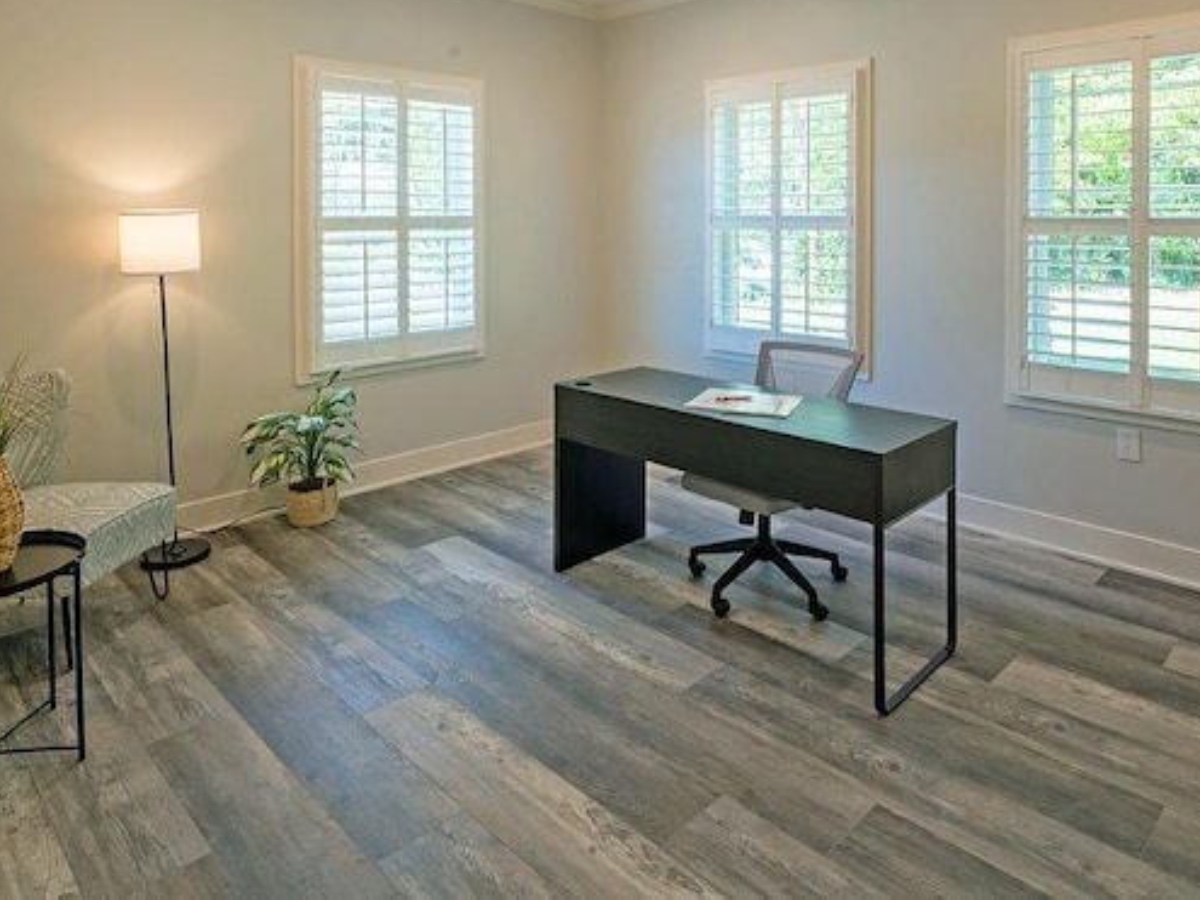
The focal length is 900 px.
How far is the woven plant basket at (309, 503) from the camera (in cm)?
429.3
